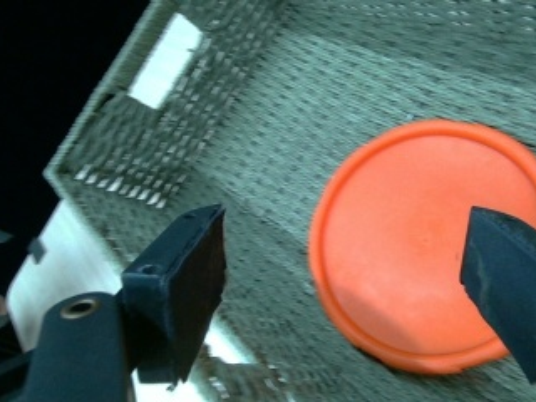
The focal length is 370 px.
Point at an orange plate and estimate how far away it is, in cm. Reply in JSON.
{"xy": [443, 166], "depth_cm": 22.2}
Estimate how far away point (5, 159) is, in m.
0.578
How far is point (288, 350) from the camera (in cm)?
21.2
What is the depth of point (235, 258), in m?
0.308
